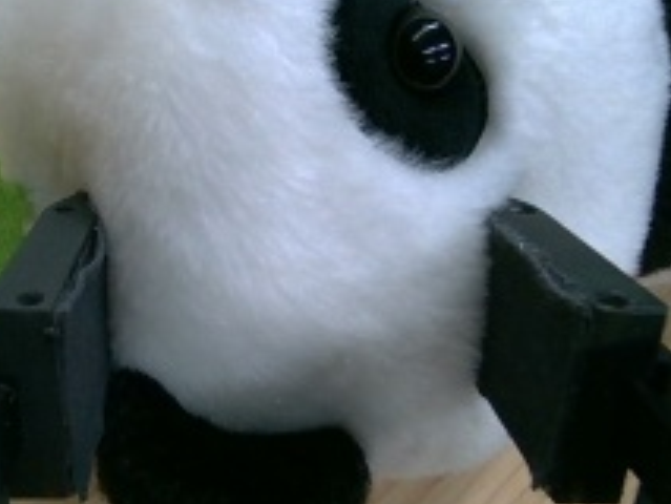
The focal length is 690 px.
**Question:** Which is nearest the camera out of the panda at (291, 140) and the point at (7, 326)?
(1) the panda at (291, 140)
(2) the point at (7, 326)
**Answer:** 2

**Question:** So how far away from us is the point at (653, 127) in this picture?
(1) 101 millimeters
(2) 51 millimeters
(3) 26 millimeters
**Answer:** 1

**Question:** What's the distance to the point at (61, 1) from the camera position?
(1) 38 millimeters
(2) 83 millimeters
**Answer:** 2

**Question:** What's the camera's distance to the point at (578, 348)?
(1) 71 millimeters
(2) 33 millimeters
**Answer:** 1

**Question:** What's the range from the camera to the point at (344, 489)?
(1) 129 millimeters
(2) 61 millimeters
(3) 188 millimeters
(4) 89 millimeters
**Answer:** 4

